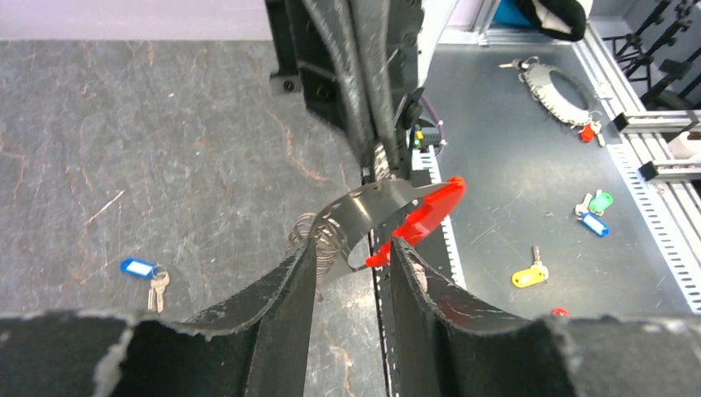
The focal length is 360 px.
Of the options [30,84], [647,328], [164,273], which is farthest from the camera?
[30,84]

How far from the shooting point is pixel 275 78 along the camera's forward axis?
0.612 ft

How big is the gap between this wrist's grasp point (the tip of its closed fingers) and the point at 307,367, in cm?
36.2

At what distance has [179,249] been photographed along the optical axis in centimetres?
50.7

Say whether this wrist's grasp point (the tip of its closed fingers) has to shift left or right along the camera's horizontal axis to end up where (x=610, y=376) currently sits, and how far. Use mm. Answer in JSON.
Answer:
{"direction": "right", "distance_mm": 23}

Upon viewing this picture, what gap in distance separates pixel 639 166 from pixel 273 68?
70.8cm

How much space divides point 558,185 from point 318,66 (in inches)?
22.67

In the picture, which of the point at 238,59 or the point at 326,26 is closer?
the point at 326,26

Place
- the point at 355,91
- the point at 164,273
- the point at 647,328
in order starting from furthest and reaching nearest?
the point at 164,273 → the point at 355,91 → the point at 647,328

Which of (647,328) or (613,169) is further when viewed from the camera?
(613,169)

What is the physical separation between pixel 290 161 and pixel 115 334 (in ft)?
1.877

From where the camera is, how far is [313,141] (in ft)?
2.014

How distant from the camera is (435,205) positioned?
18.3 cm

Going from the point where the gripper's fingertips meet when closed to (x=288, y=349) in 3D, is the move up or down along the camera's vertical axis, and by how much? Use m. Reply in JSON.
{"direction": "down", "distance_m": 0.018}

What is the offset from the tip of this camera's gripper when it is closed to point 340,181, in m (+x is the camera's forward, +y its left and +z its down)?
(0.433, 0.024, -0.048)

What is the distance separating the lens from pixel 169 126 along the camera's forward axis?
60.6 cm

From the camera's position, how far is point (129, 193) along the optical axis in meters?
0.541

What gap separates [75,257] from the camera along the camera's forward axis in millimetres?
489

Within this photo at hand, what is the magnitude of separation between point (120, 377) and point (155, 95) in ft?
2.367

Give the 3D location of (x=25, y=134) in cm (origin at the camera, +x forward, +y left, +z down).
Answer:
(57.6, 53.8, -10.6)

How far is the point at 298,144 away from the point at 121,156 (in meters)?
0.283

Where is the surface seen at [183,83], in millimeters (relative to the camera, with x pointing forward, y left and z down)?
(654, 319, -213)

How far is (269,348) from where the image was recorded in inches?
2.72

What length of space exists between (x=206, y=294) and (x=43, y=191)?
0.307m

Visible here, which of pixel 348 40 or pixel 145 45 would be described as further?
pixel 145 45

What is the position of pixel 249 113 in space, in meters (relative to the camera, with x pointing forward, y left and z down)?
(0.634, 0.190, -0.152)

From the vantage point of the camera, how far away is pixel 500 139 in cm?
65.1
